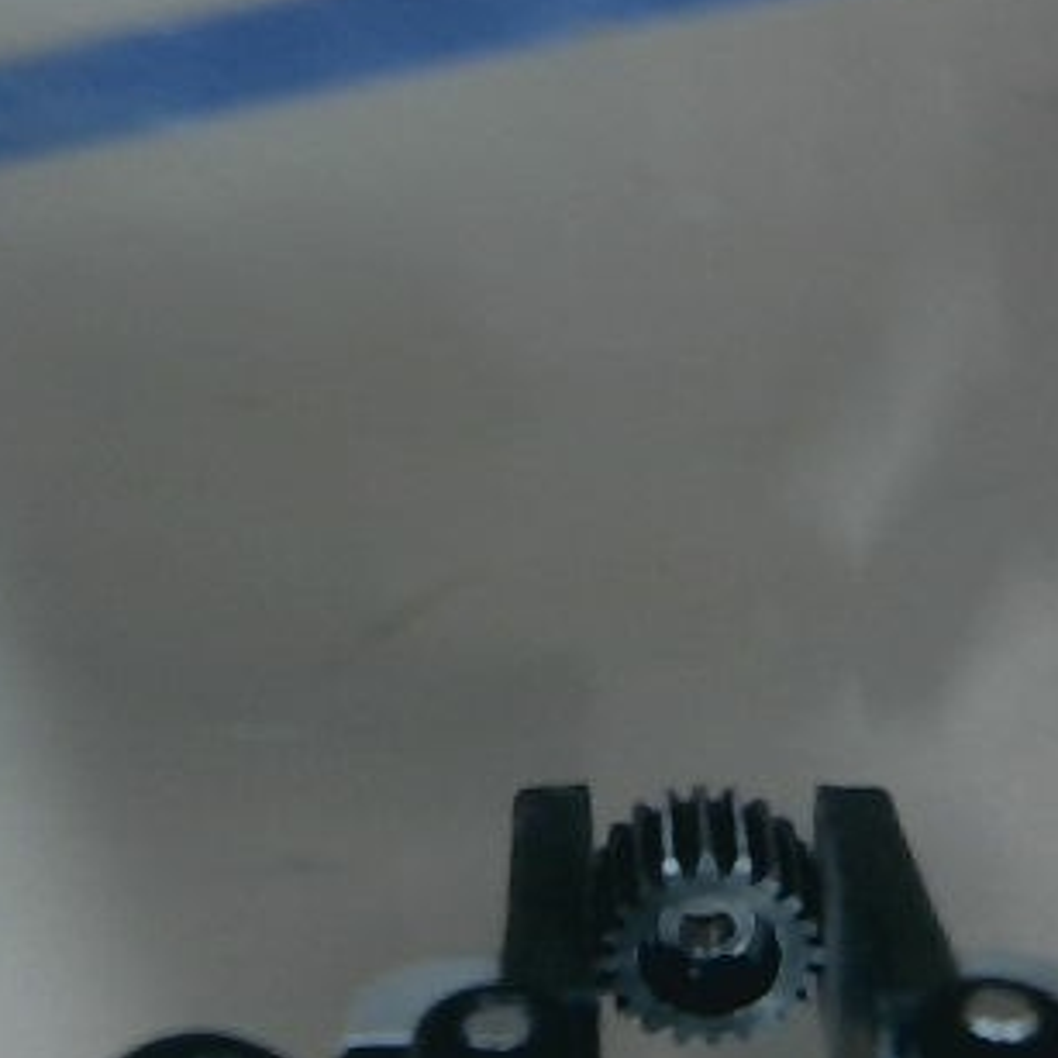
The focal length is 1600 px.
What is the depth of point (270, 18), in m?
0.156
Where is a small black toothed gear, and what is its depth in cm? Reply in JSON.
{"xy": [711, 945], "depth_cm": 13.2}
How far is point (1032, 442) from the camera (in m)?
0.168
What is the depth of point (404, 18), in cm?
15.6
